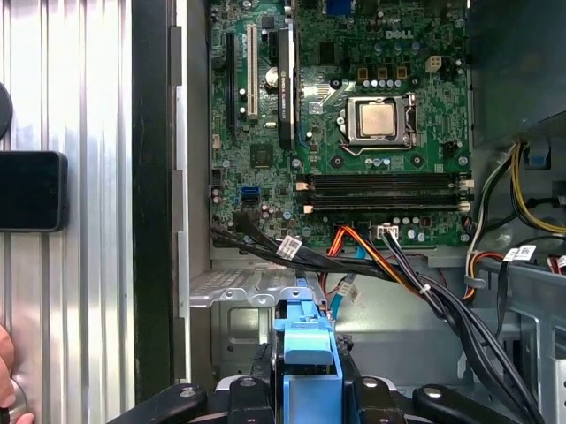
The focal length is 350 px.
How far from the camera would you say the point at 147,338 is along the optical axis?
17.4 centimetres

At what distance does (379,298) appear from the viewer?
347mm

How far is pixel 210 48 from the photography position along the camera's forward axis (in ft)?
1.100

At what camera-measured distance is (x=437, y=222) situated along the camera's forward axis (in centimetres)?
32.9

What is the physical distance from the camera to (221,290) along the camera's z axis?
219 millimetres

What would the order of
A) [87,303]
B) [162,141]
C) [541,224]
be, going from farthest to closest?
[87,303] → [541,224] → [162,141]

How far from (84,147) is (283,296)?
0.924 ft

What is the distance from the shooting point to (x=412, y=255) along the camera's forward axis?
0.338m

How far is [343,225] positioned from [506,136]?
155 mm

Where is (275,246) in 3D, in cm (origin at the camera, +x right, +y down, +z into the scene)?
(-0.6, 2.3, 26.6)

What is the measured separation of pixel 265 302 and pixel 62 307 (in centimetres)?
27.4

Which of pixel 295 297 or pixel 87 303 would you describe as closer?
pixel 295 297

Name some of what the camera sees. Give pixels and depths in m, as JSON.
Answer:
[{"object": "silver square processor socket", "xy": [378, 121], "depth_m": 0.327}]

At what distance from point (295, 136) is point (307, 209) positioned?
2.71 inches

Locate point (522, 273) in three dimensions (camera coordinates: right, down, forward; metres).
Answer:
(0.172, 0.041, 0.249)

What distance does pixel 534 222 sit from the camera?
294 millimetres

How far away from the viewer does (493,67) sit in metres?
0.304

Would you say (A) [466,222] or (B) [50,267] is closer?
(A) [466,222]
